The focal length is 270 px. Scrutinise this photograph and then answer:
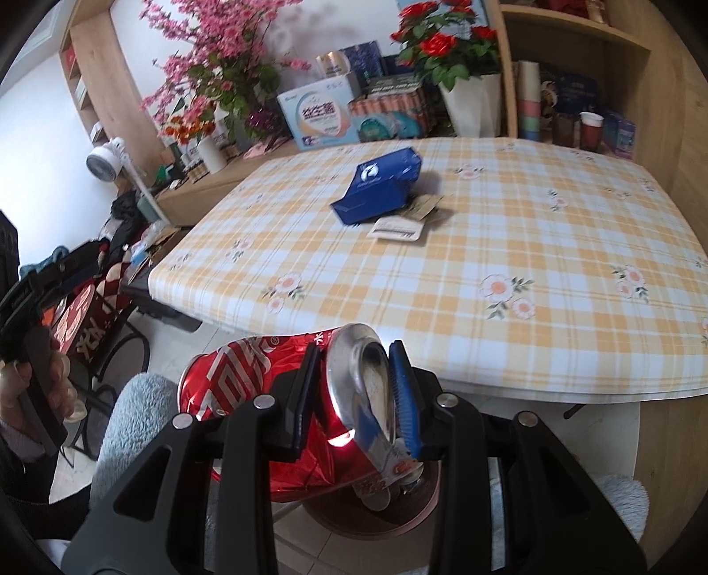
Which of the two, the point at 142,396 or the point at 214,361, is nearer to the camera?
the point at 214,361

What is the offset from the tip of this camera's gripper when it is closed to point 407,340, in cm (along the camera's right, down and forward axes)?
(5.1, 2.1, 13.5)

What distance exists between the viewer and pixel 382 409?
97 mm

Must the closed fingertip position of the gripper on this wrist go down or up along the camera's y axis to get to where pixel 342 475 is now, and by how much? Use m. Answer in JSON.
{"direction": "down", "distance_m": 0.034}

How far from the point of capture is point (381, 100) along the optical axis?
1.962 feet

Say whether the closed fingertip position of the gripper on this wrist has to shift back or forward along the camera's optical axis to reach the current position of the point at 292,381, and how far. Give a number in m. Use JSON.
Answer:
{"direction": "back", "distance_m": 0.040}

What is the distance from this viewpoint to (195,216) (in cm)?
133.7

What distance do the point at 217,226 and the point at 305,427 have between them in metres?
0.63

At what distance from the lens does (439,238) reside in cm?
34.9

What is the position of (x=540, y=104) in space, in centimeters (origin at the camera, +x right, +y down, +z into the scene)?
(46.2, -44.7, 44.9)

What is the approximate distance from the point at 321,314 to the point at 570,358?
0.28 m

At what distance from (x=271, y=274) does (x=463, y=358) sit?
0.29 metres

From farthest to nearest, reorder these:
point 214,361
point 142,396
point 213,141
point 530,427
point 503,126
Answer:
point 213,141 > point 503,126 > point 142,396 > point 214,361 > point 530,427

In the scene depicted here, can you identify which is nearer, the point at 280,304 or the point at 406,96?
the point at 280,304

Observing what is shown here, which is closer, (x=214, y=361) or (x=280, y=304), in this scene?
(x=214, y=361)

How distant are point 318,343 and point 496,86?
71.7 cm

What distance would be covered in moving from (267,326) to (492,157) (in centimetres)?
53.1

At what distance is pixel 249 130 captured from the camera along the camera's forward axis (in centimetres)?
103.7

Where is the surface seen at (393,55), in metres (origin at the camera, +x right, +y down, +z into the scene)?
(0.127, -0.753, 0.662)

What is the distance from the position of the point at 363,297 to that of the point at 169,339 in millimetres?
1272

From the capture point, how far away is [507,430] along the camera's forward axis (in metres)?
0.07

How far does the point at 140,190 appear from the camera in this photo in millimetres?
1351

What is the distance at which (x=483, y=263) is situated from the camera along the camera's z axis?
0.30 metres

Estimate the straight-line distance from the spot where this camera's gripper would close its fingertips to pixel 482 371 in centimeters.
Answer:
15.8

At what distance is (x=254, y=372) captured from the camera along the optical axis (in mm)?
120

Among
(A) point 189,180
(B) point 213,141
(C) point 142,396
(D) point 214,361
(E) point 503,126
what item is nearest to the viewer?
(D) point 214,361

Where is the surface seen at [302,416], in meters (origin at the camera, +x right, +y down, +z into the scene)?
(-0.016, 0.041, 0.076)
